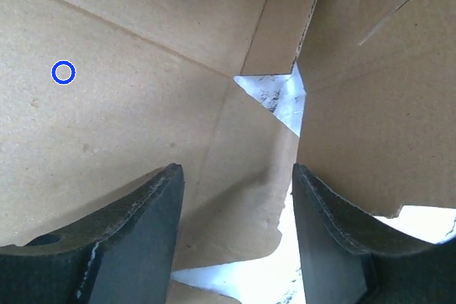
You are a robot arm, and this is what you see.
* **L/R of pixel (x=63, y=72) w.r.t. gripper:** Left.
